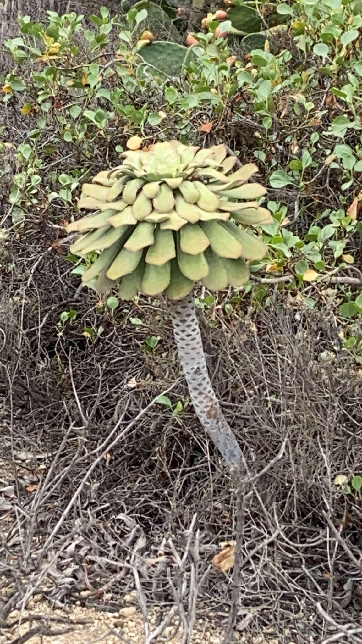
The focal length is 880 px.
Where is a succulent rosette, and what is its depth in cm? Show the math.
Location: (171, 221)
Endpoints: (71, 247), (264, 208)
Size in pixels = √((264 − 71)² + (247 − 208)²) = 197 px
Real size ≈ 30.4 cm
Depth = focal length × real size ÷ size in pixels = 880 × 30.4 ÷ 197 = 135.8 cm
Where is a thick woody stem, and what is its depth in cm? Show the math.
Location: (201, 380)
Endpoints: (176, 301), (231, 469)
Size in pixels = √((231 − 176)² + (469 − 301)²) = 177 px
Real size ≈ 30.0 cm
Depth = focal length × real size ÷ size in pixels = 880 × 30.0 ÷ 177 = 149.2 cm
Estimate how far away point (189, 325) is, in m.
1.430
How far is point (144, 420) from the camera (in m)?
1.768
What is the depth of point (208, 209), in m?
1.322
